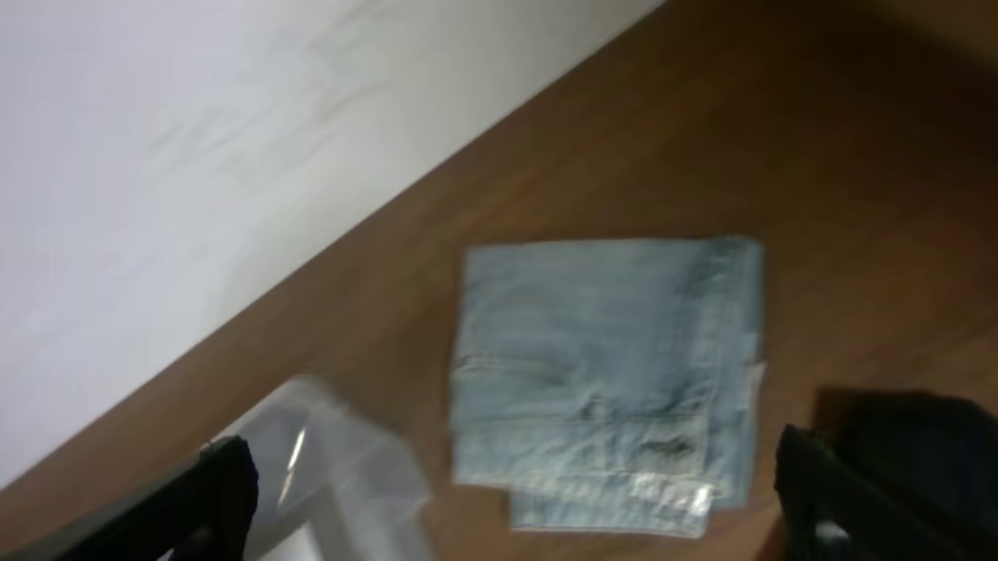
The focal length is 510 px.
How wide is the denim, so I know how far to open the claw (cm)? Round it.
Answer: 23 centimetres
